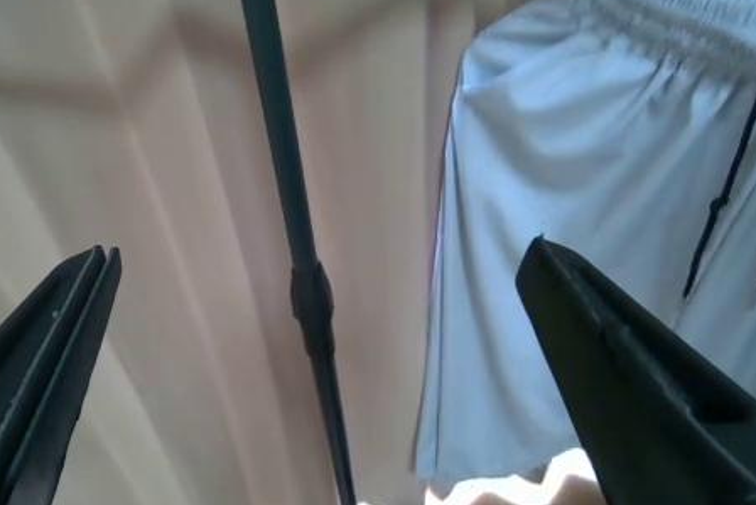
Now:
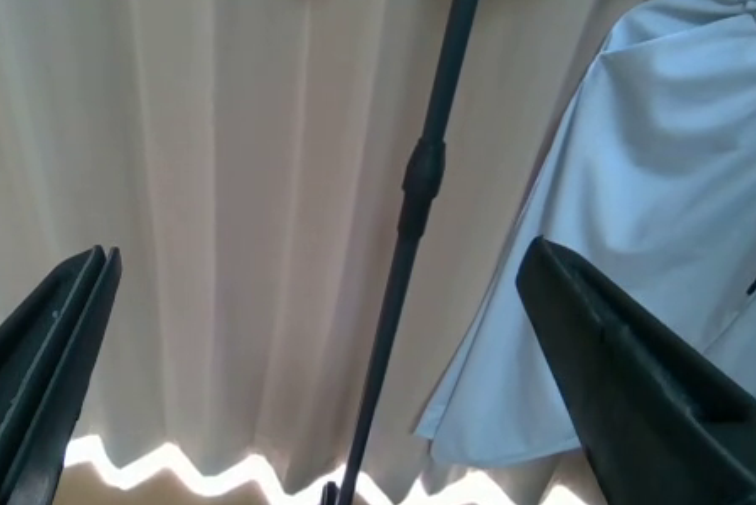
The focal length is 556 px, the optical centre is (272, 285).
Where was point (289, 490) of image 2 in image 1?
out of view
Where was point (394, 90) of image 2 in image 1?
[260, 178]
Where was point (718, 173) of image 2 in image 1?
[614, 184]
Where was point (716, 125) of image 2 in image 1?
[596, 141]
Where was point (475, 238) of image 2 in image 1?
[397, 284]
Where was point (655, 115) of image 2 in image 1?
[534, 143]
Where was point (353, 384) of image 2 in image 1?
[331, 440]
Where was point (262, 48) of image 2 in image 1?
[103, 184]
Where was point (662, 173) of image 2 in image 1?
[559, 193]
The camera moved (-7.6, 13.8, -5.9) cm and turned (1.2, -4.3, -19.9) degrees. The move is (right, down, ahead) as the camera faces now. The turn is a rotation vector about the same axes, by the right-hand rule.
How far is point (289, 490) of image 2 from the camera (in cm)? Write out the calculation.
Match in image 1: out of view, so can't triangulate
Estimated depth ≈ 116.7 cm
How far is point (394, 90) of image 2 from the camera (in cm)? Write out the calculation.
Match in image 1: (260, 178)
Lens distortion: small
With the camera's turn undone = (260, 178) rotated by (-1.2, 4.3, 19.9) degrees = (336, 199)
Disparity in y = 199 - 90 = 109 px
Pixels from centre = 199 - 285 = -86 px
Depth = (focal length × move down - pixels from centre × move ahead) / disparity = (556 × 13.8 - (-86) × (-5.9)) / 109 = (7672.8 - 507.4) / 109 = 7165.4 / 109 = 65.7 cm
